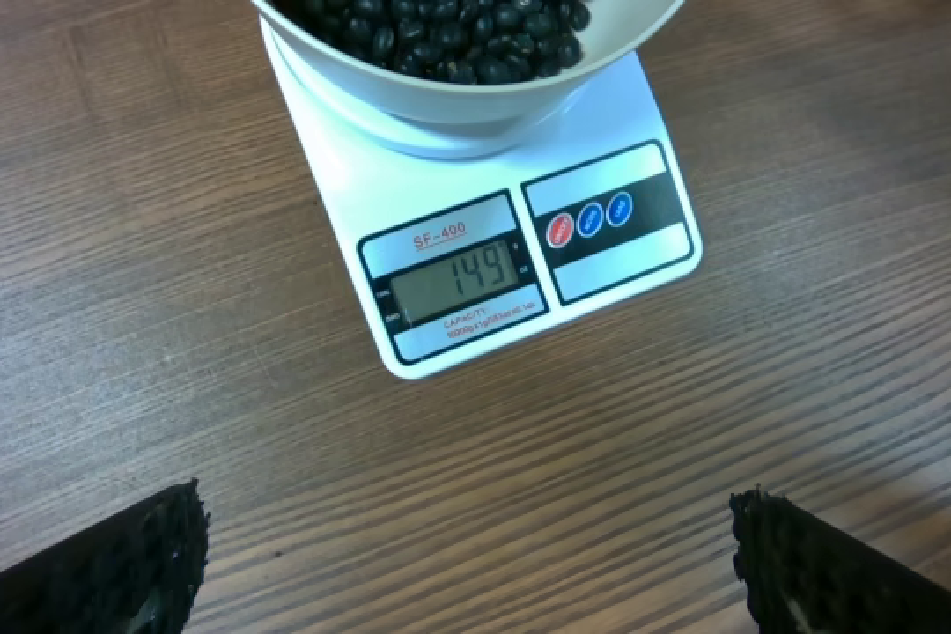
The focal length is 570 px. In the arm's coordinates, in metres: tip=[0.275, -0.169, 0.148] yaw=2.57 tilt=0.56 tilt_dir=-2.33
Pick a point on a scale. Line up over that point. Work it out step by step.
Scale: pixel (624, 263)
Going straight down, the gripper lands at: (437, 428)
Offset right in the picture ≈ 0.080 m
Offset up in the picture ≈ 0.074 m
Picture right, in the arm's axes = (cos(yaw), sin(yaw)) = (cos(2.57), sin(2.57)) = (-0.841, 0.541)
Picture up, in the arm's axes = (-sin(yaw), cos(yaw)) = (-0.541, -0.841)
Move = offset right × picture right + offset up × picture up = 0.080 × (-0.841, 0.541) + 0.074 × (-0.541, -0.841) = (-0.107, -0.019) m
Target = tip + move = (0.275, -0.169) + (-0.107, -0.019) = (0.168, -0.188) m
Distance to move = √((-0.107)² + (-0.019)²) = 0.109 m
Lined up already (within 0.02 m)? 0.109 ≥ 0.02, so no
